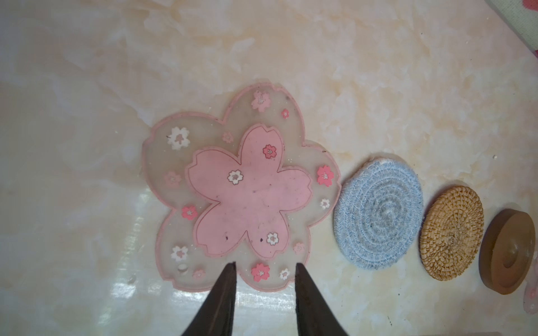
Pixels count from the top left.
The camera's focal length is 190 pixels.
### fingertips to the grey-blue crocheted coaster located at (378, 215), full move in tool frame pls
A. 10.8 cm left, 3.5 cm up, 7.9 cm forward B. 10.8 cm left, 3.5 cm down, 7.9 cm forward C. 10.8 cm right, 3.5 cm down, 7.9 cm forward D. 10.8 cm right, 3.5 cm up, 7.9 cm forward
C.

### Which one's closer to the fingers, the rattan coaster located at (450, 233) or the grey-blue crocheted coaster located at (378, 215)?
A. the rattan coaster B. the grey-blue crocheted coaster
B.

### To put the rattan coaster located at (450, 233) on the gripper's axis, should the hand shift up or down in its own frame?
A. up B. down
B.

